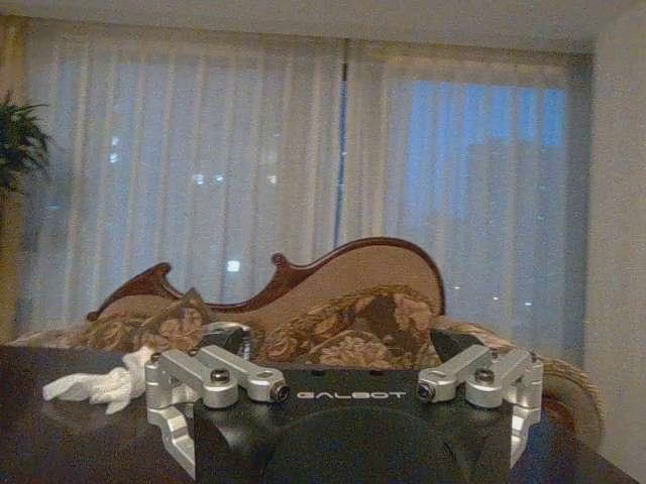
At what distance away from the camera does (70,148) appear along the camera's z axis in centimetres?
257.3

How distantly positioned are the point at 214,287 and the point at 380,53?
1.91 metres

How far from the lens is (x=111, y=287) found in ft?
8.40

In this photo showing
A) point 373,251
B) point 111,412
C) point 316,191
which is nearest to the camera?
point 111,412

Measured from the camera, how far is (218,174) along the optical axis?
2589 millimetres

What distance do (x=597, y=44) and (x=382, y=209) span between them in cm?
146.6

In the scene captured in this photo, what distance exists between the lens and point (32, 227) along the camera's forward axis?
100.24 inches

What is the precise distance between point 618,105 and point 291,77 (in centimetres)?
182.9

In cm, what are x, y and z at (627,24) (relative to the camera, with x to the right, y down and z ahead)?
(150.0, -107.1, 191.0)

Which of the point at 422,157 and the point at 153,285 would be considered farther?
the point at 422,157

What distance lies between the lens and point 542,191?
2.59 metres

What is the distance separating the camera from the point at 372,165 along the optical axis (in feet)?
8.55

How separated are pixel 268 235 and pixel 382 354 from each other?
4.320 feet

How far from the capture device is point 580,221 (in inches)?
100.28

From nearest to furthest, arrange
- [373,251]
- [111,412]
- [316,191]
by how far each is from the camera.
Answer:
[111,412]
[373,251]
[316,191]

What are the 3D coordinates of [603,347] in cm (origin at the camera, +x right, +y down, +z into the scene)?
(140.8, 50.9, 193.6)

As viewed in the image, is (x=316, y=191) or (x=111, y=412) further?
(x=316, y=191)

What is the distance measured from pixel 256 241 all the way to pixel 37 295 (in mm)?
1456

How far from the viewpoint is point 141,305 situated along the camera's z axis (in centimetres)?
186.7

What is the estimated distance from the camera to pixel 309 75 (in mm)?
2592

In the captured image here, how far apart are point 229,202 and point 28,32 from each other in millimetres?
1730

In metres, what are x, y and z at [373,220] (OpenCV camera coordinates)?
(0.364, -0.160, 2.594)

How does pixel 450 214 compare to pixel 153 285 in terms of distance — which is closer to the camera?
pixel 153 285
